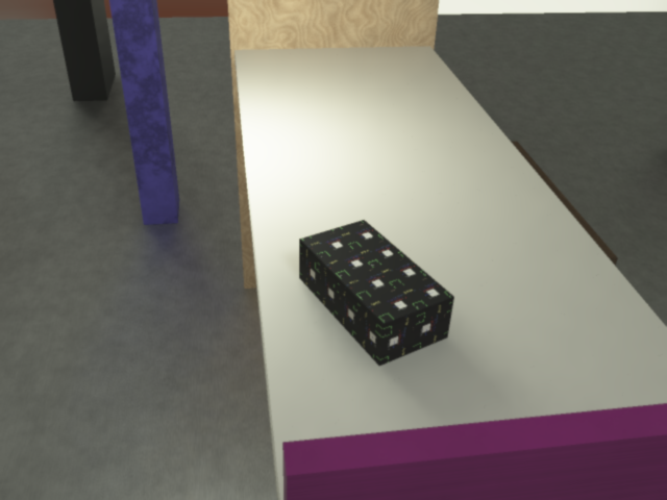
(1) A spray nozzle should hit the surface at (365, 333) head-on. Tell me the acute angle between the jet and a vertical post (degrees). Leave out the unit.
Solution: 90
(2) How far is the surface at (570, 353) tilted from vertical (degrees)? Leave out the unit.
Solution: 90
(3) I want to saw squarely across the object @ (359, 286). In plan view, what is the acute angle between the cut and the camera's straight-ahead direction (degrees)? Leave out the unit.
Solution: 59
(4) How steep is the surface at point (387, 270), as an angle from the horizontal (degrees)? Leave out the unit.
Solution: 0
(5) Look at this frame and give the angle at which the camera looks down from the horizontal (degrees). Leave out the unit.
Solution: 34
